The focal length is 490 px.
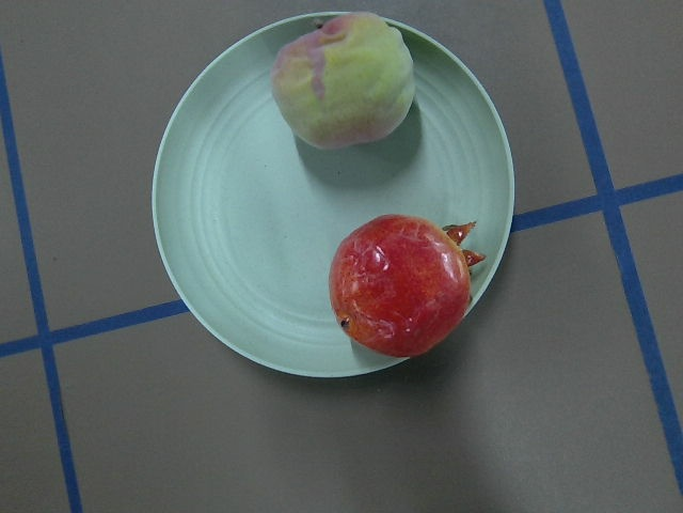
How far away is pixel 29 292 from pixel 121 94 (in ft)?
0.545

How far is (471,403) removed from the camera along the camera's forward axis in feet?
1.035

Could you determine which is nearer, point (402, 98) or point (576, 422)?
point (402, 98)

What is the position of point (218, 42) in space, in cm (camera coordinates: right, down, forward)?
(-8.9, -15.3, 35.5)

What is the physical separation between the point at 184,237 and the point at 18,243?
5.89 inches

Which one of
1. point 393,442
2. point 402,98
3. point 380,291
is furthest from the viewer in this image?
point 393,442

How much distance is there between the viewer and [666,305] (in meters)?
0.297

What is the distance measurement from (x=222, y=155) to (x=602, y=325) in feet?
0.886

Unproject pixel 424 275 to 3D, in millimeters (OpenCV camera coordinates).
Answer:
(42, 10, 248)

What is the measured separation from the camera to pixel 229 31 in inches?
13.91

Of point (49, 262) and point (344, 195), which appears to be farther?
point (49, 262)

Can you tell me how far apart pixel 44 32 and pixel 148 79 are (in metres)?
0.100

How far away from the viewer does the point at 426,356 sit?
321 millimetres

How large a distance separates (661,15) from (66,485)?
0.518 metres

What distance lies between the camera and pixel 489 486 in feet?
1.024

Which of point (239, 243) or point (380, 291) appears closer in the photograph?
point (380, 291)

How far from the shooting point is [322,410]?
333mm

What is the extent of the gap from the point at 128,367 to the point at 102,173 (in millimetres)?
145

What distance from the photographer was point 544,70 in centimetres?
31.3

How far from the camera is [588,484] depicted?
30.2 cm

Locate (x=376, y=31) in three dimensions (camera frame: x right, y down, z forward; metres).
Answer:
(0.018, -0.119, 0.262)

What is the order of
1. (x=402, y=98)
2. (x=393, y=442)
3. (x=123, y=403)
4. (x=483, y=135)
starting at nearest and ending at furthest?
1. (x=402, y=98)
2. (x=483, y=135)
3. (x=393, y=442)
4. (x=123, y=403)

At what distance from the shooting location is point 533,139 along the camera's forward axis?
0.313 meters
